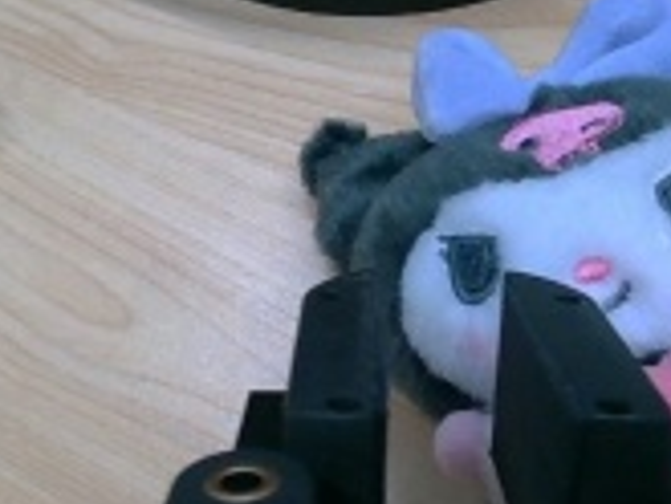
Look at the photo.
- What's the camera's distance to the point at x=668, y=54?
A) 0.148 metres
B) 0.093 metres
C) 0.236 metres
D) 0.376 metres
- A
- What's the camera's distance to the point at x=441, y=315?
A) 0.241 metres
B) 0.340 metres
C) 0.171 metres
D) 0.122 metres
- D
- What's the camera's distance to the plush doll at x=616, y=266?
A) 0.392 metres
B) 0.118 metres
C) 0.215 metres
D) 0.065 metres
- B
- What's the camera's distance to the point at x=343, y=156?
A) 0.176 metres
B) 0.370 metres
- A
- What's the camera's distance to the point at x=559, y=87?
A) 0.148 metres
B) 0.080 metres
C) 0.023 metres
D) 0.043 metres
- A
